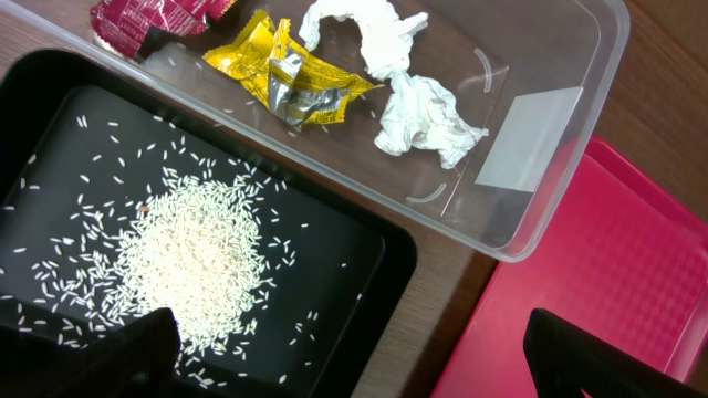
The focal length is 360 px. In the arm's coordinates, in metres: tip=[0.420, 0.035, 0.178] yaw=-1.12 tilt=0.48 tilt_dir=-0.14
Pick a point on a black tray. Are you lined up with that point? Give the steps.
Black tray: at (58, 87)
Going straight down, the gripper lands at: (285, 230)
Error right in the picture ≈ -0.140 m
Error up in the picture ≈ 0.094 m
Picture right, in the arm's axes = (cos(yaw), sin(yaw)) = (cos(-1.12), sin(-1.12)) = (0.436, -0.900)
Picture up, in the arm's axes = (-sin(yaw), cos(yaw)) = (0.900, 0.436)
Move = error right · picture right + error up · picture up = -0.140 · (0.436, -0.900) + 0.094 · (0.900, 0.436) = (0.024, 0.167) m
New position = tip + move = (0.420, 0.035) + (0.024, 0.167) = (0.444, 0.202) m
Distance to move = √(0.024² + 0.167²) = 0.169 m
Lined up (within 0.02 m)? 0.169 ≥ 0.02, so no
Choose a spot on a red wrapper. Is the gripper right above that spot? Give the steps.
Red wrapper: at (124, 18)
Going straight down, the gripper lands at: (285, 230)
Error right in the picture ≈ -0.098 m
Error up in the picture ≈ 0.135 m
Picture right, in the arm's axes = (cos(yaw), sin(yaw)) = (cos(-1.12), sin(-1.12)) = (0.436, -0.900)
Picture up, in the arm's axes = (-sin(yaw), cos(yaw)) = (0.900, 0.436)
Move = error right · picture right + error up · picture up = -0.098 · (0.436, -0.900) + 0.135 · (0.900, 0.436) = (0.079, 0.147) m
New position = tip + move = (0.420, 0.035) + (0.079, 0.147) = (0.499, 0.182) m
Distance to move = √(0.079² + 0.147²) = 0.167 m
Lined up (within 0.02 m)? 0.167 ≥ 0.02, so no
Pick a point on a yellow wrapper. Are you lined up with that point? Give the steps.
Yellow wrapper: at (249, 60)
Going straight down, the gripper lands at: (285, 230)
Error right in the picture ≈ -0.026 m
Error up in the picture ≈ 0.120 m
Picture right, in the arm's axes = (cos(yaw), sin(yaw)) = (cos(-1.12), sin(-1.12)) = (0.436, -0.900)
Picture up, in the arm's axes = (-sin(yaw), cos(yaw)) = (0.900, 0.436)
Move = error right · picture right + error up · picture up = -0.026 · (0.436, -0.900) + 0.120 · (0.900, 0.436) = (0.097, 0.076) m
New position = tip + move = (0.420, 0.035) + (0.097, 0.076) = (0.517, 0.111) m
Distance to move = √(0.097² + 0.076²) = 0.123 m
Lined up (within 0.02 m)? 0.123 ≥ 0.02, so no
